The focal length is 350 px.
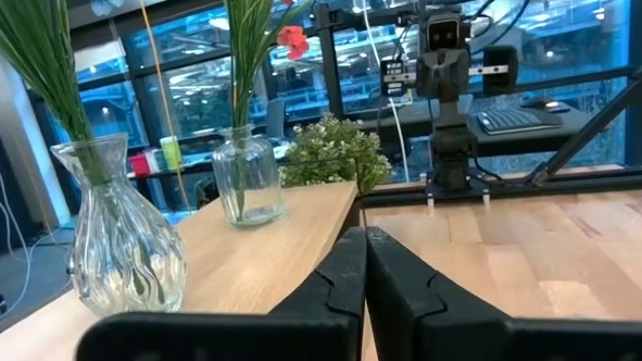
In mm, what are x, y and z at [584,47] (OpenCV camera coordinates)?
(2210, -1114, 2913)

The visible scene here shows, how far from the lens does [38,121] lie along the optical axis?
12.512 ft

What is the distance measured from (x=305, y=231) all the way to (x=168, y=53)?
3.969 m

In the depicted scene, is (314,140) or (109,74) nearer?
(314,140)

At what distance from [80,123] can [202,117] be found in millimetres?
3876

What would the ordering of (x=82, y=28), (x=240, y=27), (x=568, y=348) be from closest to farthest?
1. (x=568, y=348)
2. (x=240, y=27)
3. (x=82, y=28)

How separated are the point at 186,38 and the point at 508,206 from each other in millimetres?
3781

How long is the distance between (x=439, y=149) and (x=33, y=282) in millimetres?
3716

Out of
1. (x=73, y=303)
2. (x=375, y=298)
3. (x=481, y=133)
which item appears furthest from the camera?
(x=481, y=133)

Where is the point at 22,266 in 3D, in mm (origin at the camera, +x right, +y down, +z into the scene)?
(-2934, 848, 3400)

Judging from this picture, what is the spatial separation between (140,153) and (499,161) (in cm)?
238.1

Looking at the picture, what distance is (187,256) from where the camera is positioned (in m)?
0.310

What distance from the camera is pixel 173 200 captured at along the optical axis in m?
3.338

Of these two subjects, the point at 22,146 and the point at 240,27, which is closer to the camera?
the point at 240,27

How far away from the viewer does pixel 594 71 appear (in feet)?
9.629

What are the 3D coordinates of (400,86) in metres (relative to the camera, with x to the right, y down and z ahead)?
(0.124, -0.147, 0.549)

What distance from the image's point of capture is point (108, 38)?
3.654 metres

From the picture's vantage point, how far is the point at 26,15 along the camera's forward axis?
16.9cm

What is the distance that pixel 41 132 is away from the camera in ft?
12.560

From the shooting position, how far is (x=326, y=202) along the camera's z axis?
1.297 ft

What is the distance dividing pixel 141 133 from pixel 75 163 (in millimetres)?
4119

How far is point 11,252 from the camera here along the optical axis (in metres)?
3.532

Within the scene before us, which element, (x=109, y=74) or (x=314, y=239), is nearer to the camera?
(x=314, y=239)
